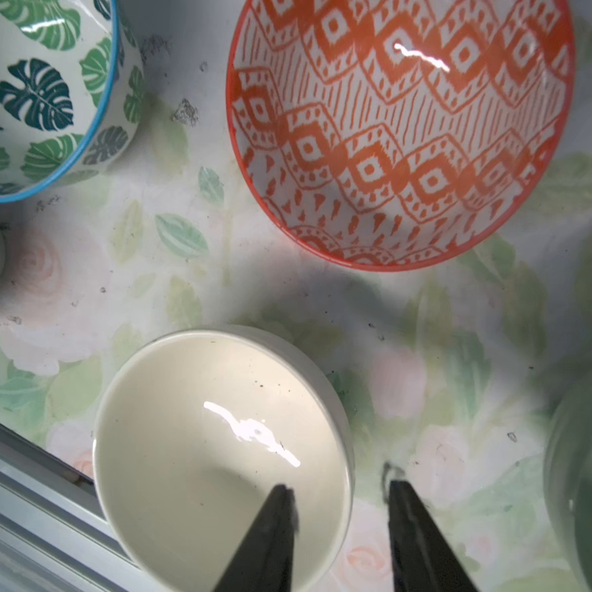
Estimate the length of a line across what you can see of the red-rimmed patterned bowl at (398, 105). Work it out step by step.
Physical size ≈ 11.3 cm
Edge pixels: (231, 135), (560, 135)
Size in pixels = 560 − 231 = 329 px
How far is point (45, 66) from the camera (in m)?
0.181
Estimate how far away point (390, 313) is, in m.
0.179
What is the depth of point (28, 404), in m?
0.224
